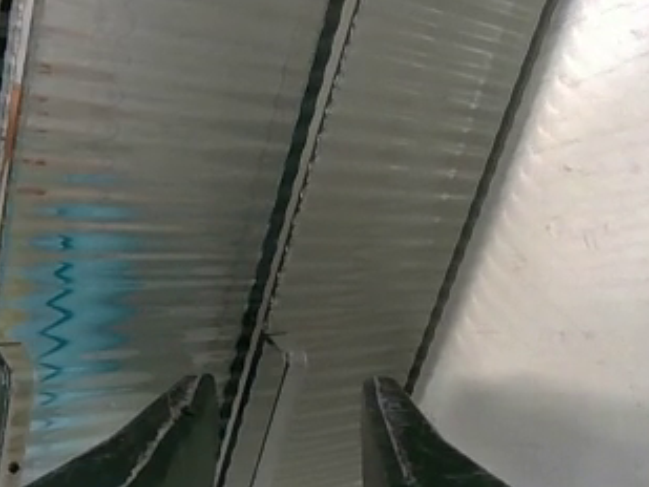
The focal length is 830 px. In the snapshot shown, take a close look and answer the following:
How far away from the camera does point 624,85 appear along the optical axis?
160 millimetres

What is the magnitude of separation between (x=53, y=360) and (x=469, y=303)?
94 mm

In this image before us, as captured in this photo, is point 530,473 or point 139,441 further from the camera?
point 530,473

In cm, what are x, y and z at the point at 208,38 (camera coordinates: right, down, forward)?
(-1.7, -3.1, 12.6)

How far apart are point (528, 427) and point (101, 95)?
4.37 inches

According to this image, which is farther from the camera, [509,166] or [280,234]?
[509,166]

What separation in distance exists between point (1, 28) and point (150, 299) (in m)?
0.050

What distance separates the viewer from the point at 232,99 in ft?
0.436

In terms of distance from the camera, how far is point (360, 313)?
0.173 meters

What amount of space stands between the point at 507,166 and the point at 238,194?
0.066 m

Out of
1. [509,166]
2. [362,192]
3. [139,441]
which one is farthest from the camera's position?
[509,166]

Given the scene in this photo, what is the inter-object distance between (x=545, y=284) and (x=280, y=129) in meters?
0.068

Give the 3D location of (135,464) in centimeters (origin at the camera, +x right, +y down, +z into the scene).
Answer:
(-2.2, 2.6, 9.6)

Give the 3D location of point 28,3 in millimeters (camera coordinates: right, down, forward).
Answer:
(-39, -31, 109)

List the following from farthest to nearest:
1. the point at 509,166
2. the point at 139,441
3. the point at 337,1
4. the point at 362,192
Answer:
the point at 509,166 > the point at 362,192 > the point at 337,1 > the point at 139,441

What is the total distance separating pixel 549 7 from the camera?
16.9cm

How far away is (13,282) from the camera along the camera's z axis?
0.123 meters

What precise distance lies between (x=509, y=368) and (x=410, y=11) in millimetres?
79

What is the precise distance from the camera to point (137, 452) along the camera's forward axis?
0.100 meters

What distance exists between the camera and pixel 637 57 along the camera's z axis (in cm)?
15.8

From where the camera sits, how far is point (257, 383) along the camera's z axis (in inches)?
6.41

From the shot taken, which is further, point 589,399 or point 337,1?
point 589,399

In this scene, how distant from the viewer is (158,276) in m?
0.138
